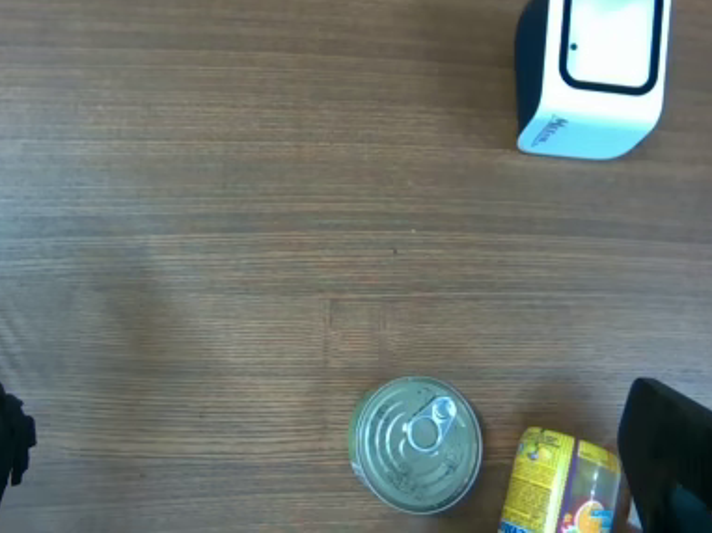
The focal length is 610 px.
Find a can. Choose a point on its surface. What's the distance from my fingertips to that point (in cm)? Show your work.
Where the fingertips would meet: pixel (313, 412), depth: about 9.5 cm
Can: pixel (416, 446), depth: about 35.0 cm
Forward = object depth - fingertip depth = 35.0 - 9.5 = 25.5 cm
Right of the fingertips: about 5.7 cm
Down from the fingertips: about 11.0 cm
Straight-line distance = sqrt(forward^2 + right^2 + down^2) = sqrt(25.5^2 + 5.7^2 + 11.0^2) = 28.4 cm
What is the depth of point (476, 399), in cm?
39.4
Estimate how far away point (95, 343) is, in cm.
37.5
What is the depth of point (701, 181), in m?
0.469
